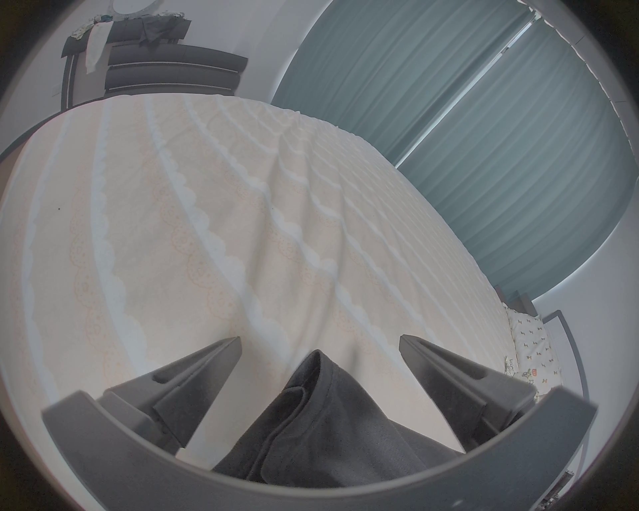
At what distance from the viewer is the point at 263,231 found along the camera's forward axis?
14.9cm

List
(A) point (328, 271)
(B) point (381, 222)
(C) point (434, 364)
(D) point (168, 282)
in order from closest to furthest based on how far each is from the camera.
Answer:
(C) point (434, 364)
(D) point (168, 282)
(A) point (328, 271)
(B) point (381, 222)

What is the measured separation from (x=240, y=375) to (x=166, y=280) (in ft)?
0.243

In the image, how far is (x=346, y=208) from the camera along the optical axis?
0.853 ft

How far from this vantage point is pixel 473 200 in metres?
1.017

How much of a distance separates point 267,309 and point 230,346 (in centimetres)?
3.8

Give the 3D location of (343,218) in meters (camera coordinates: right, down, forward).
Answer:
(0.035, -0.052, 0.235)

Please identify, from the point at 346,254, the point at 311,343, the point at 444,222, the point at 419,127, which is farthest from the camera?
the point at 419,127

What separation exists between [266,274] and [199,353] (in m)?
0.074

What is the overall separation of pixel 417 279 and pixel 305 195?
22.0 cm

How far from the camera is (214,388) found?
0.062m

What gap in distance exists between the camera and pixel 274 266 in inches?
5.34

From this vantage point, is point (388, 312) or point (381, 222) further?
point (381, 222)

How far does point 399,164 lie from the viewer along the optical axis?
4.042 ft

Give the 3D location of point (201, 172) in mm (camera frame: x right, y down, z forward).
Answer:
(-123, -88, 150)

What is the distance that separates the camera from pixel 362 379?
0.119 metres

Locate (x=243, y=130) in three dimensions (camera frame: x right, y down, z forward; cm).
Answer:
(-13.0, -21.7, 24.3)

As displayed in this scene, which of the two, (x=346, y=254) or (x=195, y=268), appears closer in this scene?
(x=195, y=268)

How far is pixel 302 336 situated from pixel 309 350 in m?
0.011

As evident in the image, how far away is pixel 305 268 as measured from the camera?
0.495ft

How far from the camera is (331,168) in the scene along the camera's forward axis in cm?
33.1

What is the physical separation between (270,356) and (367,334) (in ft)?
0.298

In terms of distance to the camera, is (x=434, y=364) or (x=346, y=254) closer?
(x=434, y=364)
